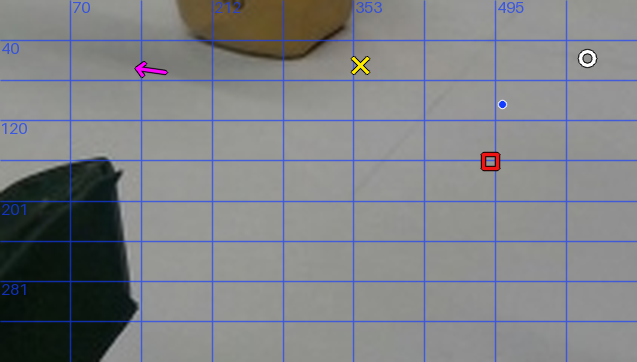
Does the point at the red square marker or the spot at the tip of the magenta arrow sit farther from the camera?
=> The spot at the tip of the magenta arrow.
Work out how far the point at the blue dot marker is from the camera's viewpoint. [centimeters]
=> 26.3cm or so.
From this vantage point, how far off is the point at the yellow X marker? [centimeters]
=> Looks like 29.8cm.
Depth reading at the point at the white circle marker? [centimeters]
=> Looks like 28.7cm.
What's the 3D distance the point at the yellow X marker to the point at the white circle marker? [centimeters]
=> It comes to 10.4cm.
